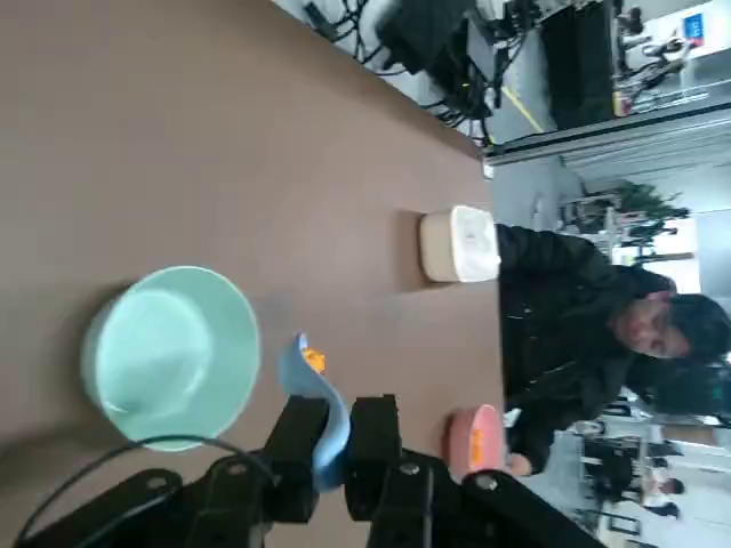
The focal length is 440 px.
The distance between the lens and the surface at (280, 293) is 0.43 m.
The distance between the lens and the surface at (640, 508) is 6.41 m.
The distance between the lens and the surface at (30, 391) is 0.25 m.
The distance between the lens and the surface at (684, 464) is 7.05 m.
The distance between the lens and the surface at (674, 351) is 1.20 m.
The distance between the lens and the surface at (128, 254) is 0.30 m.
